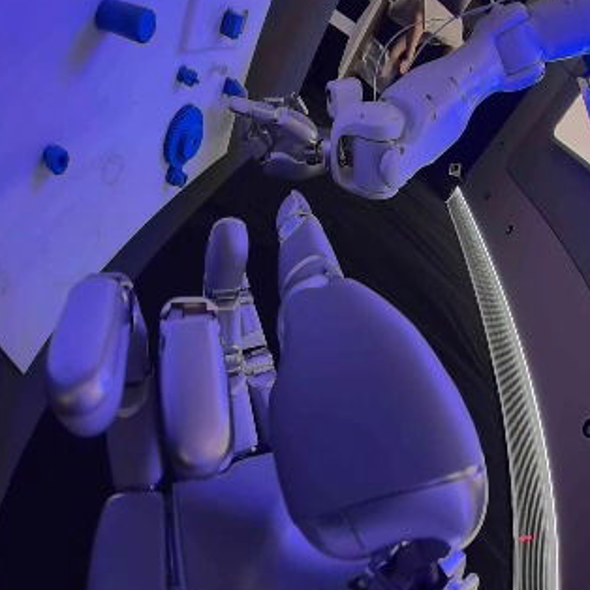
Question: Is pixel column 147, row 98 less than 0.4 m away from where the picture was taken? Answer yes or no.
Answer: yes

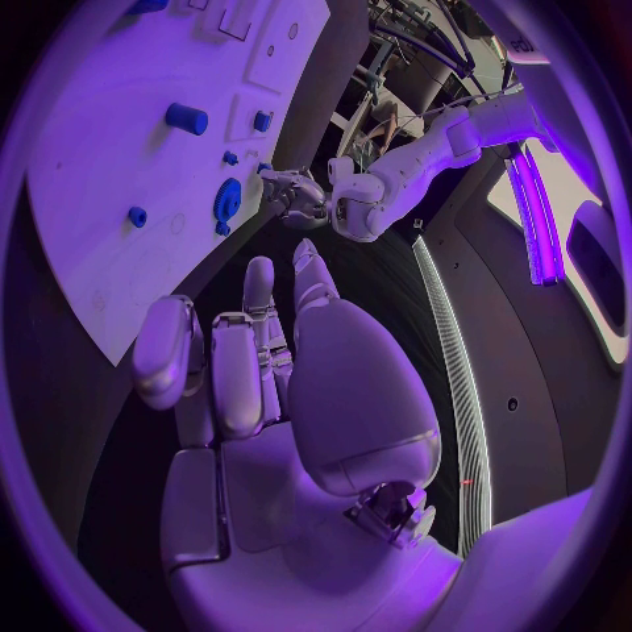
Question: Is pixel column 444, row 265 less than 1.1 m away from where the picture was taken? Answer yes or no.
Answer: no

